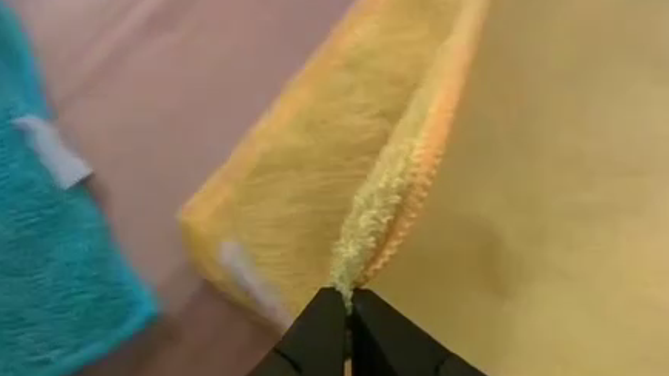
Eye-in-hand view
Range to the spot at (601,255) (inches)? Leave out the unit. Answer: 6.6
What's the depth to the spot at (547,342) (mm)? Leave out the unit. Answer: 159
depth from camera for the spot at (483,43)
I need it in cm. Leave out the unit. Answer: 18.0
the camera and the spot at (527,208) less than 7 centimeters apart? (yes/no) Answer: No.
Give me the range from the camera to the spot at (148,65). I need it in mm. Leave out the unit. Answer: 169
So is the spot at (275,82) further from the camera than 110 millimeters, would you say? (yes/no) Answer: Yes.
